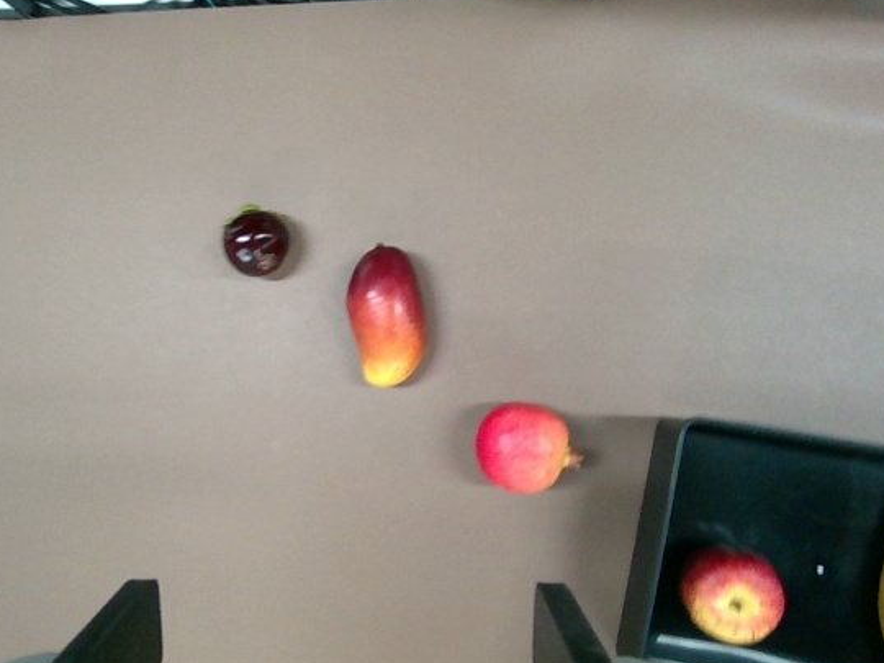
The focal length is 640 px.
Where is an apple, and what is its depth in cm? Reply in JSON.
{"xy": [732, 593], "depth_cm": 48.9}
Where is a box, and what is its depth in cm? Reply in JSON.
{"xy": [816, 503], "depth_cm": 53.5}
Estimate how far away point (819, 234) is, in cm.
52.7
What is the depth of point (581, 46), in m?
0.552
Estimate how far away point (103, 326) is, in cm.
64.2
